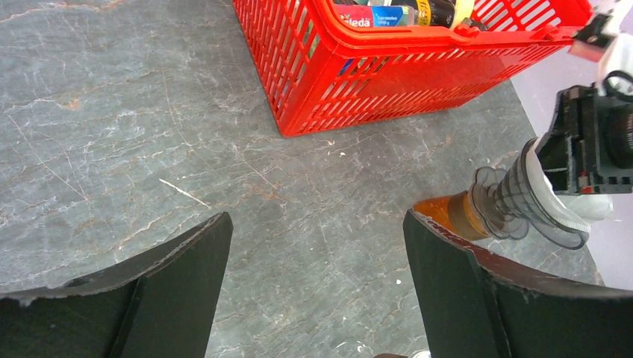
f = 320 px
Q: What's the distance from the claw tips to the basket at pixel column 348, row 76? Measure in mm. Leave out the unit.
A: 214
